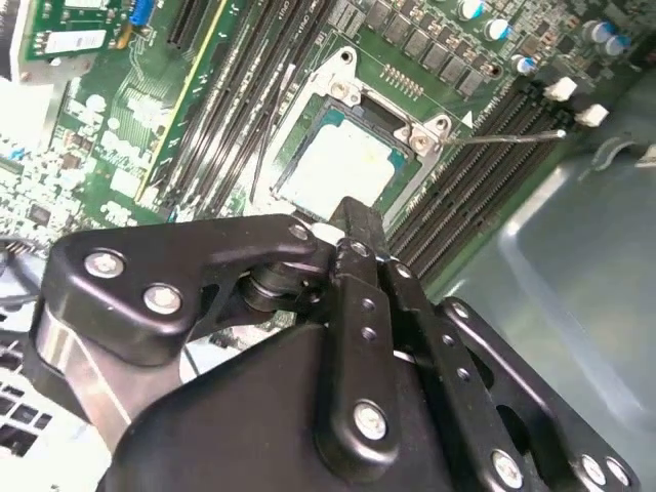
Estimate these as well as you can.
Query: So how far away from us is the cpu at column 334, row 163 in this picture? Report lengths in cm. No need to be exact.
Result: About 21 centimetres from the camera.
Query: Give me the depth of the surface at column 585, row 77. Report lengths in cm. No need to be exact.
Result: Roughly 19 centimetres from the viewpoint.
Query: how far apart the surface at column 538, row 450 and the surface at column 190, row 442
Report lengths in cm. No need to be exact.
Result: About 8 centimetres, straight-line.
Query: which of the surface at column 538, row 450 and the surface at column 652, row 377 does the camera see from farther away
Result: I'd go with the surface at column 652, row 377.
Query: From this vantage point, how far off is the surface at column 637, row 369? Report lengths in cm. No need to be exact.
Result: Looks like 13 centimetres.
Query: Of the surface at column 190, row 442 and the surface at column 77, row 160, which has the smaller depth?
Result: The surface at column 190, row 442 is nearer.
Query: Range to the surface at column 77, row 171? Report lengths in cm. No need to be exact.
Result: About 22 centimetres.
